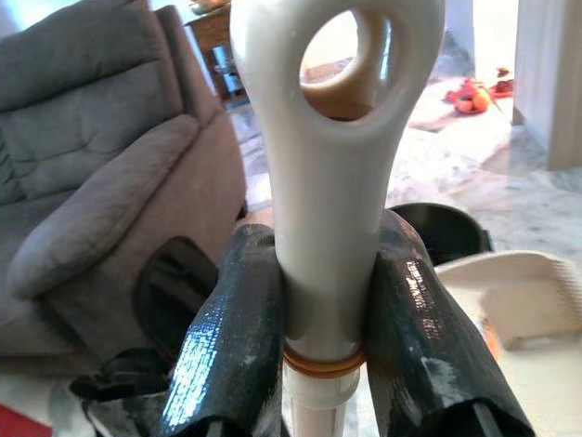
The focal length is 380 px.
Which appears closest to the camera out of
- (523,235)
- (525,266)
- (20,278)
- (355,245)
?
(355,245)

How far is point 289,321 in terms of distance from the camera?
0.277ft

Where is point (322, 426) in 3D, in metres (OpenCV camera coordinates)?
(0.010, 0.064, 0.116)

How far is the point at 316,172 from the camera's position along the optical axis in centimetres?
6.1

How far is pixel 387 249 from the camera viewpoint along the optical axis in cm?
7.8

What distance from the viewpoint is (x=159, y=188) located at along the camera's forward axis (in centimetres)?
99.0

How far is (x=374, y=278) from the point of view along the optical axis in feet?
0.251

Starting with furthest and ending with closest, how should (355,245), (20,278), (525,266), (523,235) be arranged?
(523,235)
(20,278)
(525,266)
(355,245)

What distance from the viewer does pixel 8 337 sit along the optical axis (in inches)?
37.71

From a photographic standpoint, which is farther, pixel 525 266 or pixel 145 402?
pixel 145 402

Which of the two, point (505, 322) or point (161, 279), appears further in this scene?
point (161, 279)

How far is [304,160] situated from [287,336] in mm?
46

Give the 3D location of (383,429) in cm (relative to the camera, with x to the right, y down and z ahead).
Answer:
(1.6, 3.7, 6.7)

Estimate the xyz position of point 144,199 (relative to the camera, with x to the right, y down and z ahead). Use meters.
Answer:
(-0.360, -0.047, 0.926)

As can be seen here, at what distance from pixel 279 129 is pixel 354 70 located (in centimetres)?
2.0

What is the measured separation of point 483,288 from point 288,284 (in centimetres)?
61.4

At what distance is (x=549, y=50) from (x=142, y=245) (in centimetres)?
134.5

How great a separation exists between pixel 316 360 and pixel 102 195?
0.914m

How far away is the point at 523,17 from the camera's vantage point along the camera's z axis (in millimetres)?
1354

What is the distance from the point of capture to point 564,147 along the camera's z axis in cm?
126.2

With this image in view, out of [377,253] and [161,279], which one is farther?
[161,279]

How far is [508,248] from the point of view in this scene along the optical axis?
1.103 meters
